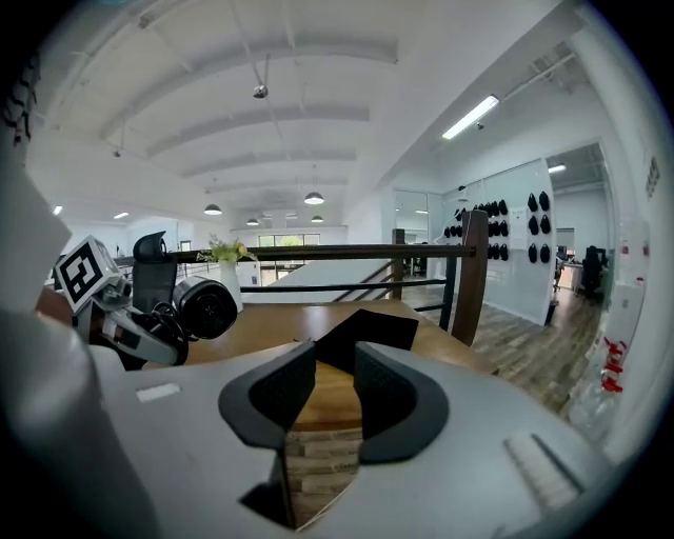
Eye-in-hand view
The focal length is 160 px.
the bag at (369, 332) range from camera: 503 mm
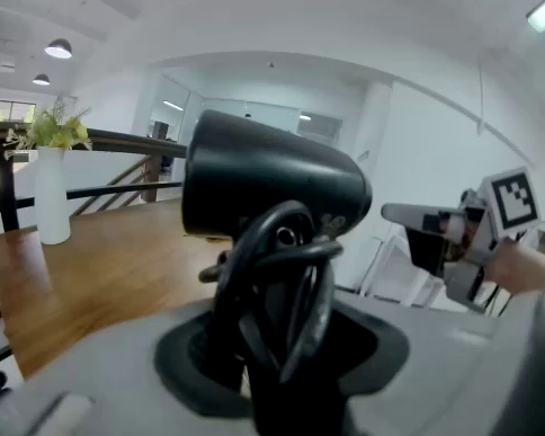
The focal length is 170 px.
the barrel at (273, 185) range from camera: 99 mm
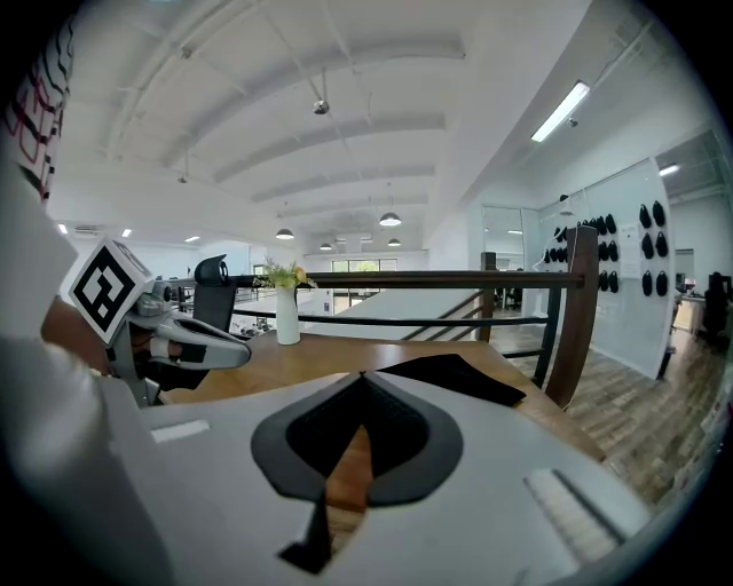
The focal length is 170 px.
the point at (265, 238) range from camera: 5157 mm
